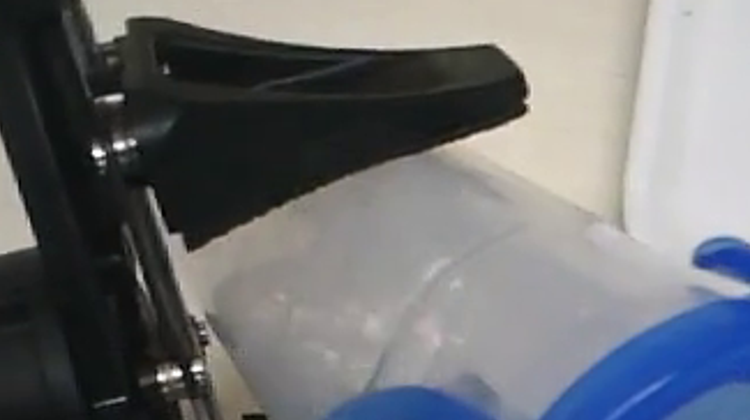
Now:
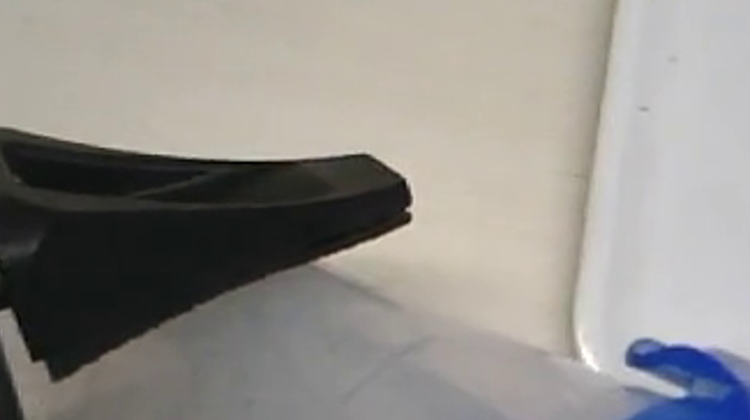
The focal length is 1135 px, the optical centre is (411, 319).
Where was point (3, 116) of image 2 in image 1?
hidden
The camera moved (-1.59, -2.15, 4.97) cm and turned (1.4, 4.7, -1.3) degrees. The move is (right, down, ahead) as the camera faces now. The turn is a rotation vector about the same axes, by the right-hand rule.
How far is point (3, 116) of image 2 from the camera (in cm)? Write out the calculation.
Same point in image 1: hidden, so can't triangulate
Estimated depth ≈ 30.2 cm
